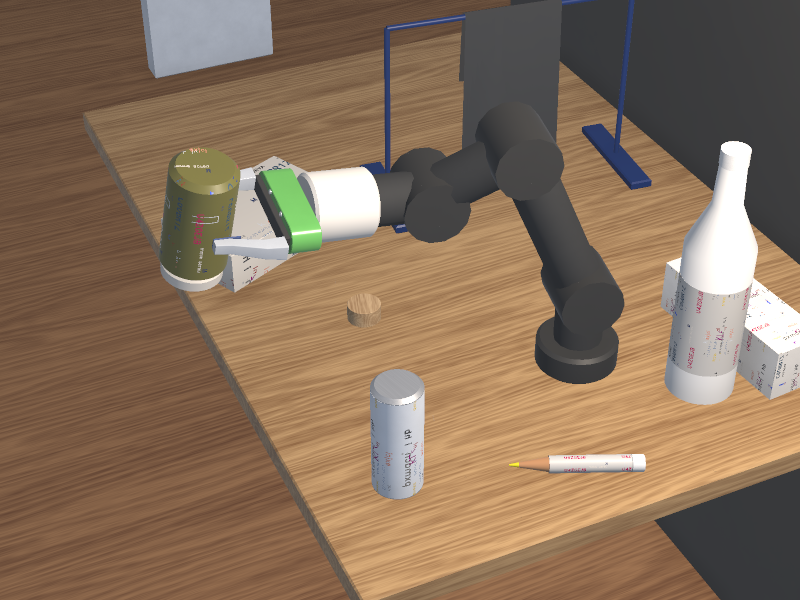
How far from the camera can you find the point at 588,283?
59.85 inches

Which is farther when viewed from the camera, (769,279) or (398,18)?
(398,18)

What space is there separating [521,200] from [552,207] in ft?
0.148

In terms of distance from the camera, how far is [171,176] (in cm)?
134.9

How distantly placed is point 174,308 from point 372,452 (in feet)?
4.596

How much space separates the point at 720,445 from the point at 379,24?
2.423m

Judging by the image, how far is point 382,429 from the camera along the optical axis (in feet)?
4.583

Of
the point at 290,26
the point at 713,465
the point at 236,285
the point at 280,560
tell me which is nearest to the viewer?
the point at 713,465

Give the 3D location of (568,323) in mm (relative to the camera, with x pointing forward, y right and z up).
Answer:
(1545, 181, -25)

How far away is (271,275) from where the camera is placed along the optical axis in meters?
1.763

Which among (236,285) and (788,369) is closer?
(788,369)

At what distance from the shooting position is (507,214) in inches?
73.65

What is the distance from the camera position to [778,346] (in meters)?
1.546

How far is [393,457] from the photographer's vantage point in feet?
4.638

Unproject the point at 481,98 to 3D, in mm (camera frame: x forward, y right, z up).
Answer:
(1839, 104, 258)

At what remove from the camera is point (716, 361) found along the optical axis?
5.030ft

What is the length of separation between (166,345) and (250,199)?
93.3cm
